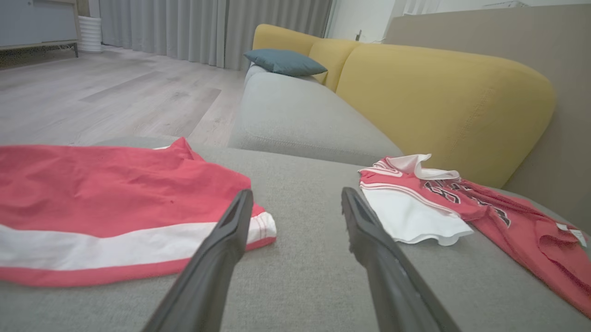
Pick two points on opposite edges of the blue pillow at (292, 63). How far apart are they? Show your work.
Actual size ≈ 65.0 cm
Edge pixels: (244, 54), (327, 70)
Size in the image = √((327 − 244)² + (70 − 54)²) = 85 px
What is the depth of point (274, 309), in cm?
18.8
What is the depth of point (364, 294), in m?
0.215
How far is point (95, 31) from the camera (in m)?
2.355
